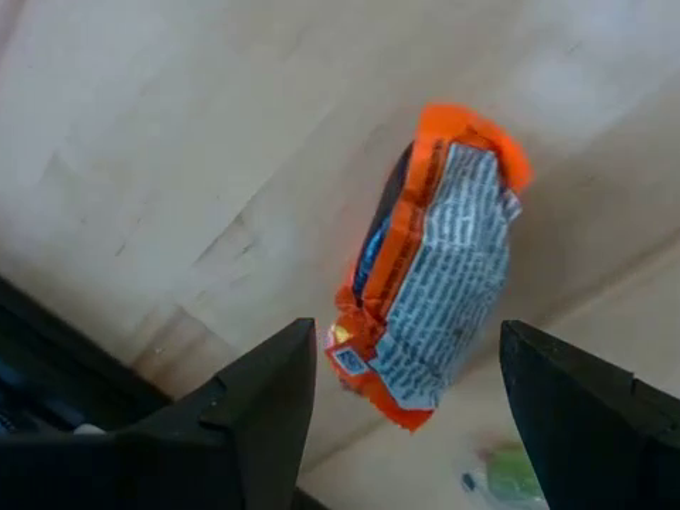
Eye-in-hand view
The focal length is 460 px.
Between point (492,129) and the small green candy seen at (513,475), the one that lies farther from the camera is the small green candy seen at (513,475).
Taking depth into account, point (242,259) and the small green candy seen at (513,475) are 11 cm apart.
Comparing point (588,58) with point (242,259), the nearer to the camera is point (588,58).
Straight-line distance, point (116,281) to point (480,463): 13 cm.
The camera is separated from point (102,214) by 13 cm.
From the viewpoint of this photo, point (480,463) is 15 cm away.
